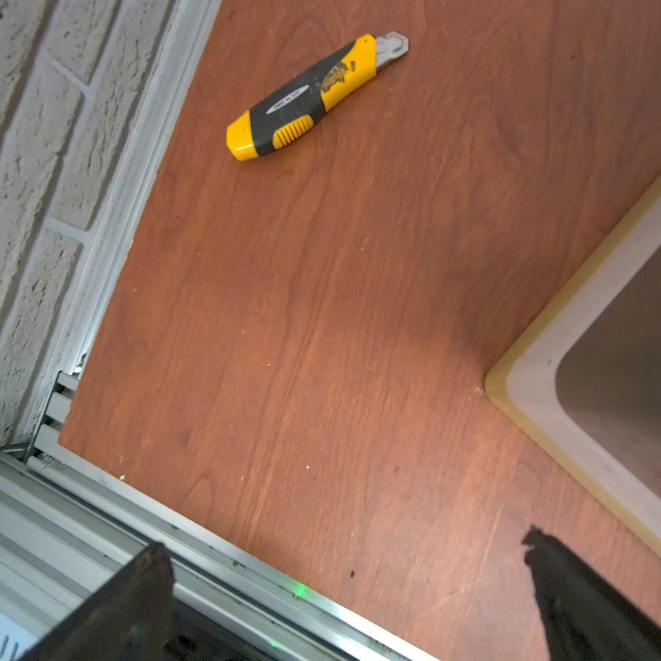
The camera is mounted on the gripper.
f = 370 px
The object referred to as the yellow-black utility knife at pixel x=291, y=111 is roughly 16.0 centimeters long.
